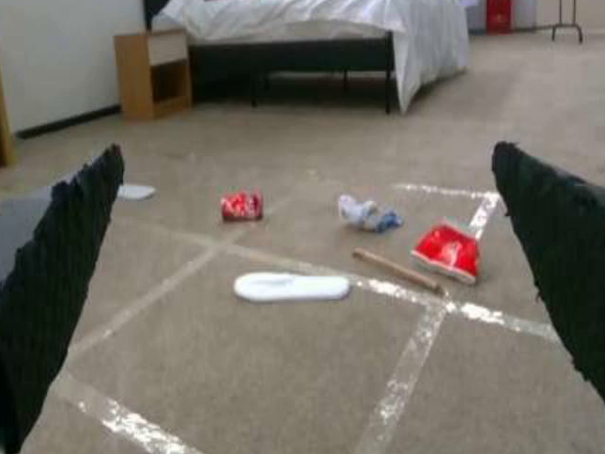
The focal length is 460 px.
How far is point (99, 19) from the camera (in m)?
3.27
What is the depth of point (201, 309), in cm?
104.9
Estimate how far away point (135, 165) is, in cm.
214.5
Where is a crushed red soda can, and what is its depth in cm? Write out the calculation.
Location: (242, 207)
Endpoints: (221, 206), (262, 206)
Apparent span = 262 - 221 = 41 px
Real span ≈ 13.4 cm
Depth = focal length × real span / apparent span = 460 × 13.4 / 41 = 150.3 cm
